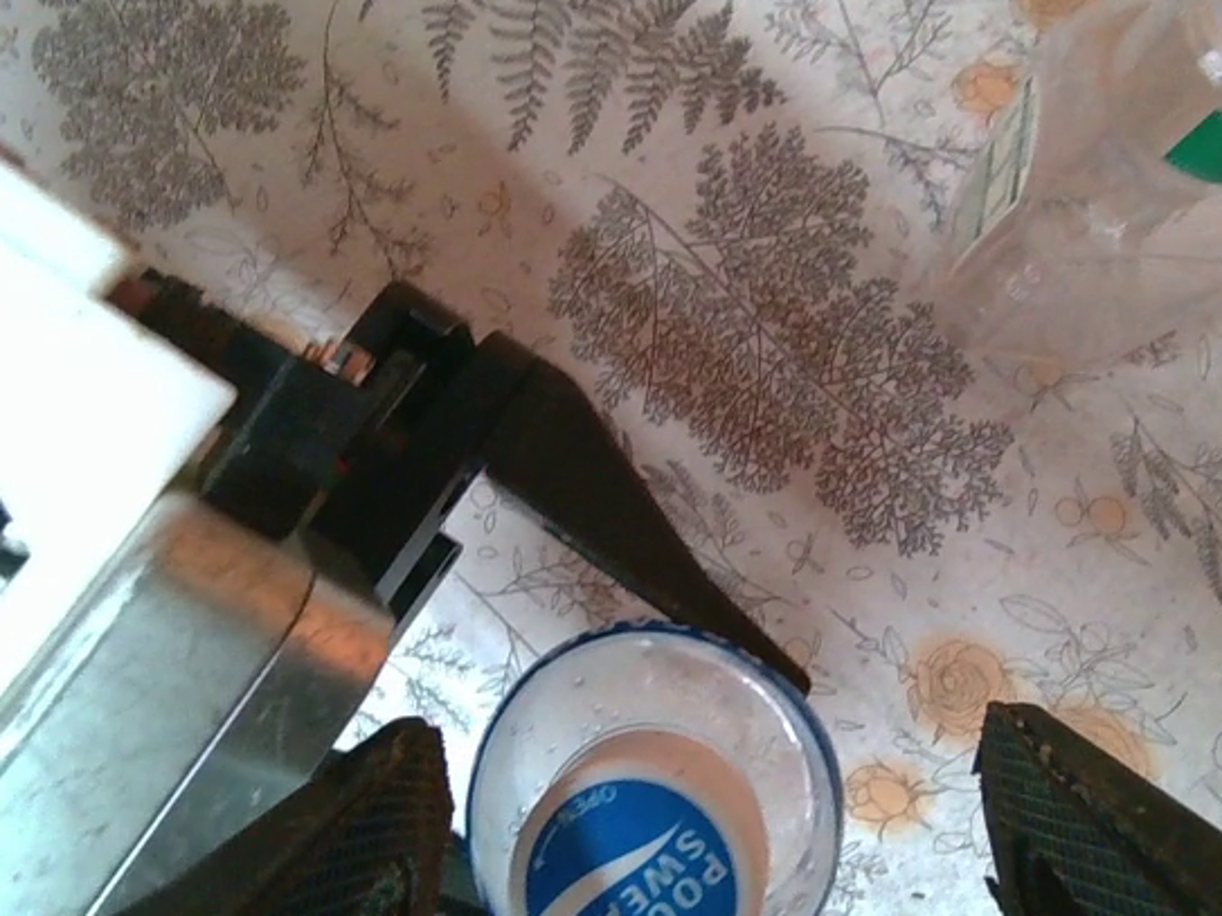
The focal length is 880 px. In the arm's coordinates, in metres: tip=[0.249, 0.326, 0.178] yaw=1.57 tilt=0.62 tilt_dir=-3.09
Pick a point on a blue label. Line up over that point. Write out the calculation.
Blue label: at (631, 892)
Going straight down, the gripper lands at: (724, 702)
Offset right in the picture ≈ -0.010 m
Offset up in the picture ≈ -0.017 m
Picture right, in the arm's axes = (cos(yaw), sin(yaw)) = (cos(1.57), sin(1.57)) = (0.001, 1.000)
Picture up, in the arm's axes = (-sin(yaw), cos(yaw)) = (-1.000, 0.001)
Move = offset right · picture right + offset up · picture up = -0.010 · (0.001, 1.000) + (-0.017) · (-1.000, 0.001) = (0.017, -0.010) m
Goal = tip + move = (0.249, 0.326) + (0.017, -0.010) = (0.266, 0.316) m
Distance to move = √(0.017² + (-0.010)²) = 0.01972 m
Lined up before the move (within 0.02 m)? 0.01972 < 0.02, so yes
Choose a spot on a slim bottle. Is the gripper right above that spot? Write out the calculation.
Slim bottle: at (1155, 165)
Going straight down, the gripper lands at: (724, 702)
Offset right in the picture ≈ 0.080 m
Offset up in the picture ≈ 0.092 m
Picture right, in the arm's axes = (cos(yaw), sin(yaw)) = (cos(1.57), sin(1.57)) = (0.001, 1.000)
Picture up, in the arm's axes = (-sin(yaw), cos(yaw)) = (-1.000, 0.001)
Move = offset right · picture right + offset up · picture up = 0.080 · (0.001, 1.000) + 0.092 · (-1.000, 0.001) = (-0.092, 0.080) m
Goal = tip + move = (0.249, 0.326) + (-0.092, 0.080) = (0.157, 0.406) m
Distance to move = √((-0.092)² + 0.080²) = 0.122 m
Lined up (within 0.02 m)? 0.122 ≥ 0.02, so no
